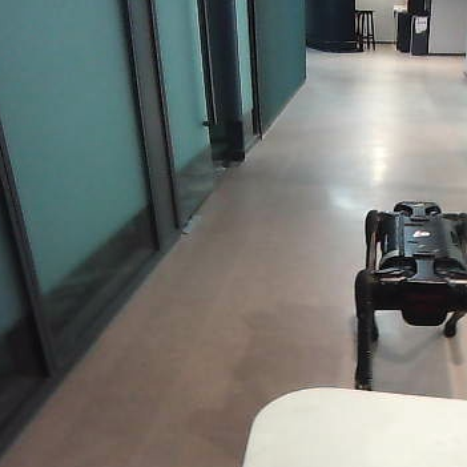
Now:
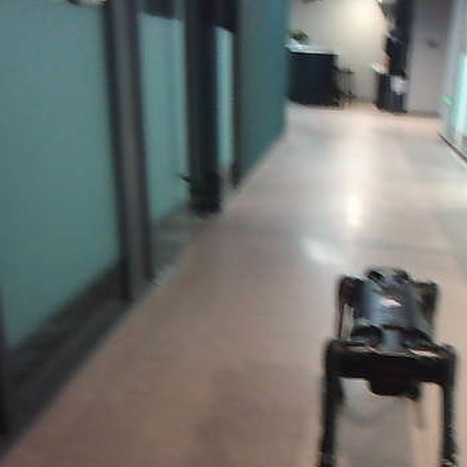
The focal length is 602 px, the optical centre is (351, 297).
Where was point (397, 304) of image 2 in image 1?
[428, 234]
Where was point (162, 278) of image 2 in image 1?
[191, 227]
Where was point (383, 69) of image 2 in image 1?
[403, 8]
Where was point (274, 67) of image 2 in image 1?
[292, 10]
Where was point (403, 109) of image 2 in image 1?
[426, 49]
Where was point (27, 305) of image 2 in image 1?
[59, 251]
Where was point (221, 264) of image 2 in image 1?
[248, 212]
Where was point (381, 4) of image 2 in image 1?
out of view
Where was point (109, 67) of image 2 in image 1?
[125, 6]
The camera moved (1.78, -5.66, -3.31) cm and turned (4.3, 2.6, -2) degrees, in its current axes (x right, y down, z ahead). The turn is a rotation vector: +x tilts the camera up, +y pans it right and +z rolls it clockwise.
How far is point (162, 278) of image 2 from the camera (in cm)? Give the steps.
In image 1: (191, 227)
Lens distortion: small
Corrected for the turn = (191, 227) rotated by (-4.3, -2.6, 2) degrees = (164, 266)
Shift in y = 266 - 278 = -12 px
Pixels from centre = 266 - 297 = -31 px
Depth = (focal length * move down - pixels from centre * move ahead) / shift = (602 * (-5.66) - (-31) * (-3.31)) / (-12) = (-3407.32 - 102.61) / (-12) = -3509.93 / (-12) = 292.5 cm
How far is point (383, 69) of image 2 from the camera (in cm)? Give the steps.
In image 1: (403, 8)
Lens distortion: small
Corrected for the turn = (403, 8) rotated by (-4.3, -2.6, 2) degrees = (383, 64)
Shift in y = 64 - 69 = -5 px, too small to triangulate
Estimated depth: about 712.4 cm
